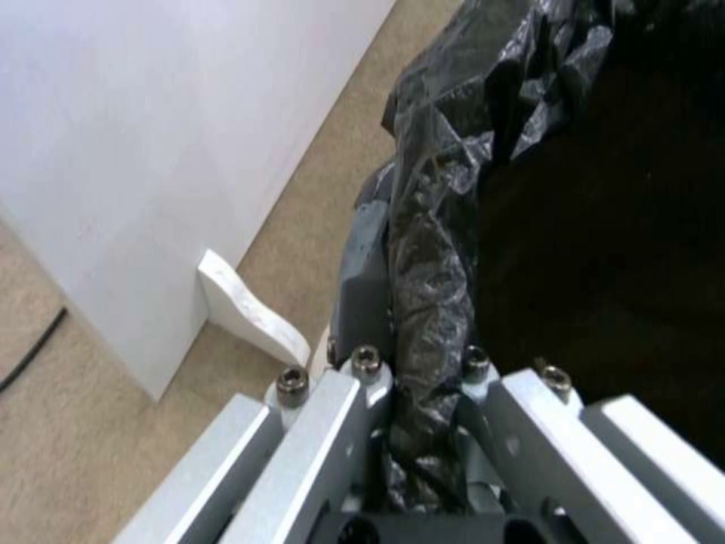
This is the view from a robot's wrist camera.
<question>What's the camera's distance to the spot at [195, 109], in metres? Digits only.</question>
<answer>0.337</answer>
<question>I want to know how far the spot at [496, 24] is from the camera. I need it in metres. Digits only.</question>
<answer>0.112</answer>
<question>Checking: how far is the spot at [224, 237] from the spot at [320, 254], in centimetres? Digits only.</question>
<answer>15.4</answer>
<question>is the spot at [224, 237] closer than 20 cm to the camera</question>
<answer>No.</answer>
